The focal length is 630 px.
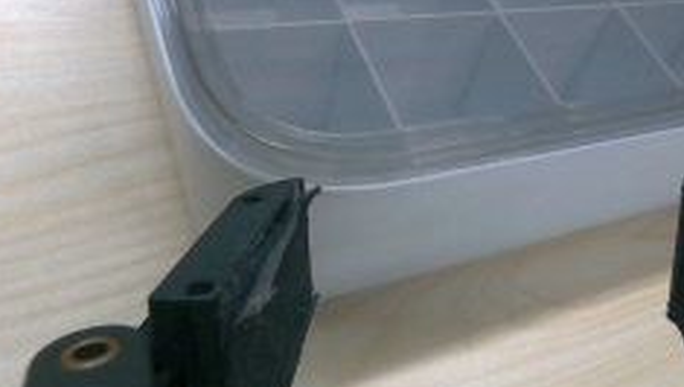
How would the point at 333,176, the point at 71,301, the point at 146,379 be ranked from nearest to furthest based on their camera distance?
the point at 146,379 < the point at 333,176 < the point at 71,301

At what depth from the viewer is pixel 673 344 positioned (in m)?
0.238

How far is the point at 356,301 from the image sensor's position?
22.2 cm

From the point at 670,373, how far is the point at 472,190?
0.419 feet

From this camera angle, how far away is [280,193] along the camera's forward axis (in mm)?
96

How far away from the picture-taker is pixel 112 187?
22.8 cm

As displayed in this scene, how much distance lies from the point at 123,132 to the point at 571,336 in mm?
183

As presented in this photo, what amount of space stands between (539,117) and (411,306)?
0.287ft

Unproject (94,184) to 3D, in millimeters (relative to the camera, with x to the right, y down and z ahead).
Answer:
(-82, -3, 228)

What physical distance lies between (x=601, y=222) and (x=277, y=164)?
159 mm

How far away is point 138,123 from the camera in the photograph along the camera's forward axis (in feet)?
0.807

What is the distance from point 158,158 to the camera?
0.239 m

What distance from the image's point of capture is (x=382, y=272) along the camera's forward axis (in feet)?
0.707

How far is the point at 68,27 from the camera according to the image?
0.266m

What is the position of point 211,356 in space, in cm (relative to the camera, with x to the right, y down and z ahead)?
(-1.4, 1.7, 7.1)

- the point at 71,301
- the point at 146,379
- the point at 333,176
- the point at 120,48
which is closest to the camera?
the point at 146,379

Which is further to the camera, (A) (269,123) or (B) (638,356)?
(B) (638,356)

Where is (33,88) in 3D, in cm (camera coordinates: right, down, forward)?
(-10.9, -3.8, 24.5)

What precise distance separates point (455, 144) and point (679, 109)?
8.0 centimetres

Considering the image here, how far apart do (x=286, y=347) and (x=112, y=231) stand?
14.6cm

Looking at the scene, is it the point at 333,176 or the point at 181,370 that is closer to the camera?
the point at 181,370

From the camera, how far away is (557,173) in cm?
18.5
